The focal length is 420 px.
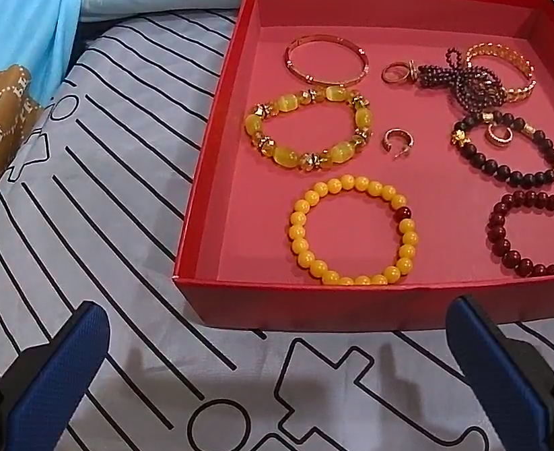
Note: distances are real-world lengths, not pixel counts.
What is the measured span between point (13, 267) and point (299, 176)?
167mm

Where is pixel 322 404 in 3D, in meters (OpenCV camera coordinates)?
(0.018, 0.073, 0.156)

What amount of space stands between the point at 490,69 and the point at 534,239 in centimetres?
14.2

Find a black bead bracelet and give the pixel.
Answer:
[509, 149]

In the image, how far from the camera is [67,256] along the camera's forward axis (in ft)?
0.650

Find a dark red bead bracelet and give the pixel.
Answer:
(543, 235)

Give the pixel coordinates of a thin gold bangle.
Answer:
[326, 60]

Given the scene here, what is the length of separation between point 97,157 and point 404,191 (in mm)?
179

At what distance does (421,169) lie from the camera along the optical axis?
0.700 ft

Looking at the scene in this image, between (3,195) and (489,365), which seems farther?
(3,195)

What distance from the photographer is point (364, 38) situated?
0.920 ft

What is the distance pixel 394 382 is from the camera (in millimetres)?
158

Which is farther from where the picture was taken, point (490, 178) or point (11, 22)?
point (11, 22)

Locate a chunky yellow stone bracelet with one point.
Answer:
(309,134)

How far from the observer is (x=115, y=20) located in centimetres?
33.2

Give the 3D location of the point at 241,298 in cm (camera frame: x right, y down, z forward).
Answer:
(-1.2, 2.5, 14.0)

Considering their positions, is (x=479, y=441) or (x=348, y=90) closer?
(x=479, y=441)

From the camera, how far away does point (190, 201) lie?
0.152 metres

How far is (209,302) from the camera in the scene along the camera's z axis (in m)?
0.147

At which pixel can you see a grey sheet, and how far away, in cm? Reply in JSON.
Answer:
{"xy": [153, 214], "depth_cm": 21.0}

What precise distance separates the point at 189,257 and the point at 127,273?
0.200ft

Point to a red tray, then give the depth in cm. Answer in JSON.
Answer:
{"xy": [435, 301], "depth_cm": 13.6}

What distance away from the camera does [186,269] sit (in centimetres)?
14.6
